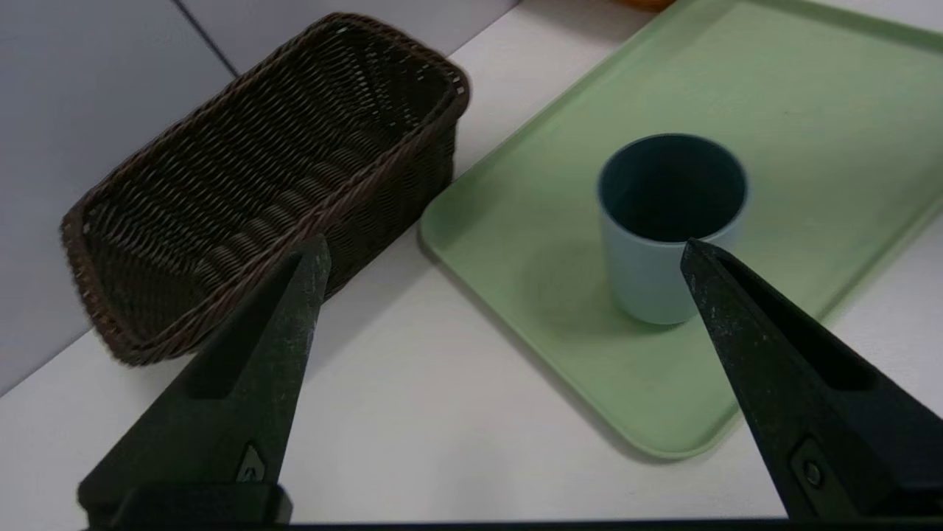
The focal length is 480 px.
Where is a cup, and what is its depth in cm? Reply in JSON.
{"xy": [656, 272], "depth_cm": 24.1}
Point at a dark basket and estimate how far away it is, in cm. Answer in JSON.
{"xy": [222, 184], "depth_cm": 42.9}
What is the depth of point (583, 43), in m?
0.475
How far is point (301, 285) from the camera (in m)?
0.107
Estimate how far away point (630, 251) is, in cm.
23.6
